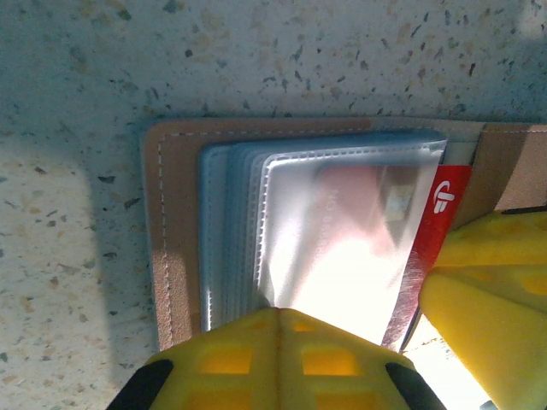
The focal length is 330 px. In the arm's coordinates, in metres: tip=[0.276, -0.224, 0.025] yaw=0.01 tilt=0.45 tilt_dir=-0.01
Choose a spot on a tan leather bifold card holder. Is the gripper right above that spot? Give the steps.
Tan leather bifold card holder: pixel (506, 154)
Going straight down, the gripper lands at: (256, 292)
Offset right in the picture ≈ 0.091 m
Offset up in the picture ≈ 0.035 m
Picture right, in the arm's axes = (cos(yaw), sin(yaw)) = (cos(0.01), sin(0.01)) = (1.000, 0.010)
Picture up, in the arm's axes = (-sin(yaw), cos(yaw)) = (-0.010, 1.000)
Move = offset right · picture right + offset up · picture up = 0.091 · (1.000, 0.010) + 0.035 · (-0.010, 1.000) = (0.091, 0.036) m
Goal = tip + move = (0.276, -0.224) + (0.091, 0.036) = (0.367, -0.188) m
Distance to move = √(0.091² + 0.036²) = 0.098 m
Lined up (within 0.02 m)? 0.098 ≥ 0.02, so no
